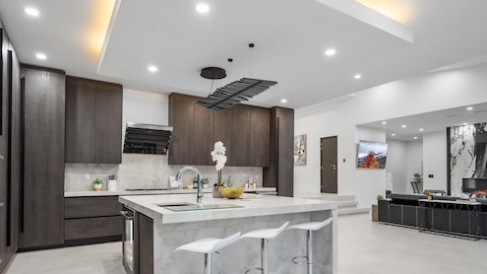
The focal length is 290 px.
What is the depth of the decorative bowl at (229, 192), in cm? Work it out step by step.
Edges: (218, 190), (243, 191)
True size: about 29.5 cm
Apparent size = sqrt((243 - 218)^2 + (191 - 190)^2) = 25 px
Depth = focal length * true size / apparent size = 290 * 29.5 / 25 = 342.2 cm
